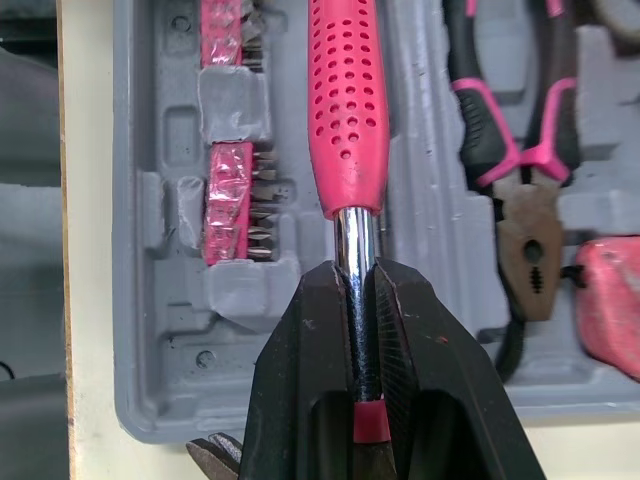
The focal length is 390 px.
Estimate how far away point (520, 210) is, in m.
0.151
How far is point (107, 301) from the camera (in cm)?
15.9
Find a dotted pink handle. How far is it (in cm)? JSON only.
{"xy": [347, 94], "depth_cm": 10.6}
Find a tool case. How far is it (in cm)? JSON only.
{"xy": [194, 320], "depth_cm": 14.7}
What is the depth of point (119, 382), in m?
0.137
